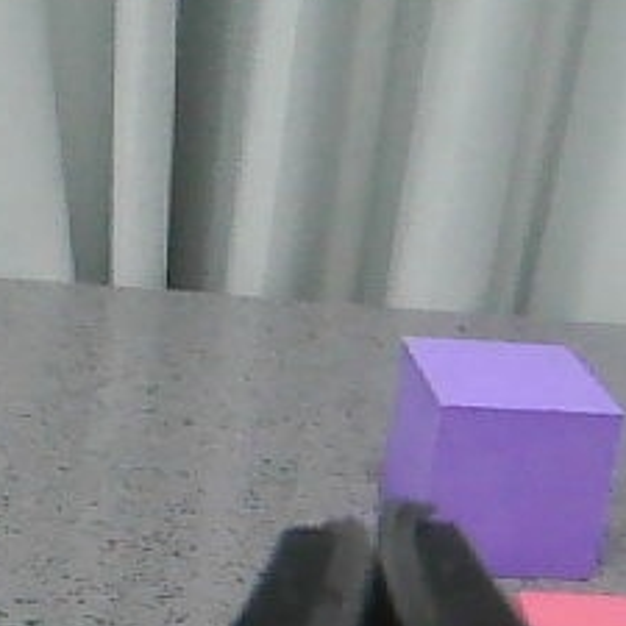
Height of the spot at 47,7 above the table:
5.1 inches
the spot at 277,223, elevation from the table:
1.4 inches
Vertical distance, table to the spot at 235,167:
2.3 inches
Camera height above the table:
8.5 inches
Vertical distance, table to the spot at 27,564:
0.0 inches
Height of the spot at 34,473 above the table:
0.0 inches
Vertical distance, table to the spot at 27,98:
3.5 inches
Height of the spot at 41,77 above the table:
3.9 inches
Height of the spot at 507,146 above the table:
3.4 inches
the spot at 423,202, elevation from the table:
2.2 inches
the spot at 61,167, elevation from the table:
2.2 inches
